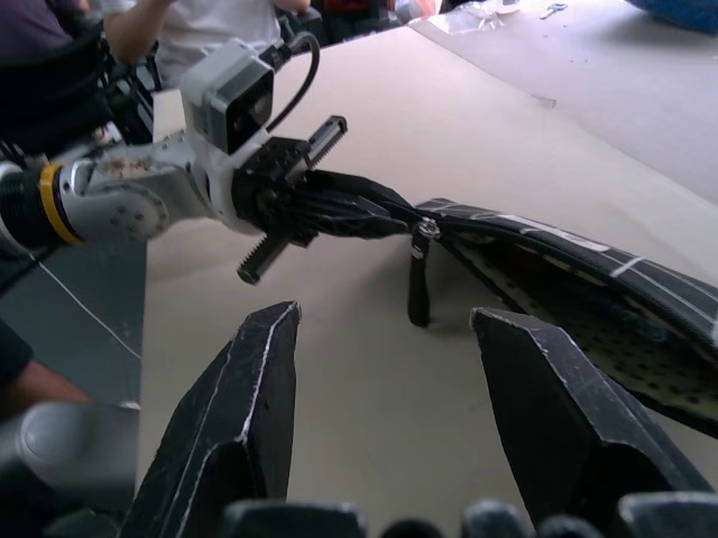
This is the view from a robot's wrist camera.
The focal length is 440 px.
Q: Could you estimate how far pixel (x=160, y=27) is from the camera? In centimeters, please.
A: 91.8
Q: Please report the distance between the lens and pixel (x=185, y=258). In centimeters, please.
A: 34.0
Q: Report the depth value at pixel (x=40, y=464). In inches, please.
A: 14.6
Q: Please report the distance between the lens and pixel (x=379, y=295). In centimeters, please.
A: 27.4
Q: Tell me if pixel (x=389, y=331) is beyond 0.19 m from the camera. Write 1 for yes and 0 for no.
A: 1
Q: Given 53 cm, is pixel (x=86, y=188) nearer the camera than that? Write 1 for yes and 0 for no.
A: 1
